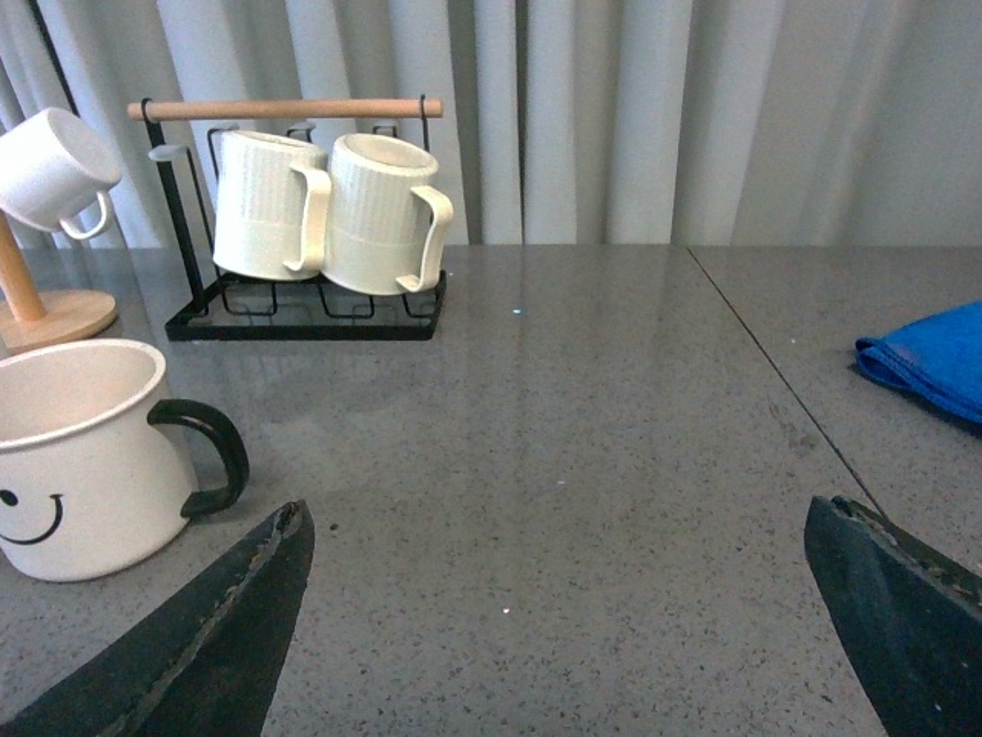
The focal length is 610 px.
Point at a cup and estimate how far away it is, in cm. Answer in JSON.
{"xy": [80, 456], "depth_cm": 25.6}
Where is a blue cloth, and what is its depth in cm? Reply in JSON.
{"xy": [935, 355], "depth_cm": 40.1}
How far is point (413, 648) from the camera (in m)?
0.26
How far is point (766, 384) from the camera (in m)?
0.44
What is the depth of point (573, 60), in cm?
62.0
